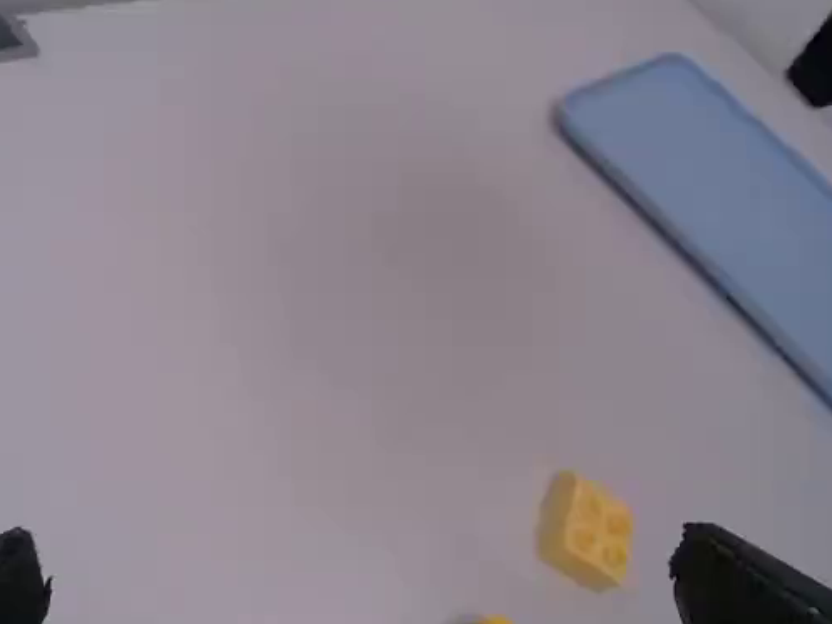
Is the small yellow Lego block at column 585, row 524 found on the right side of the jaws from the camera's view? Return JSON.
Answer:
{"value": true}
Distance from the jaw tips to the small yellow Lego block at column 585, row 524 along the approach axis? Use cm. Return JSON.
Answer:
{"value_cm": 15.4}
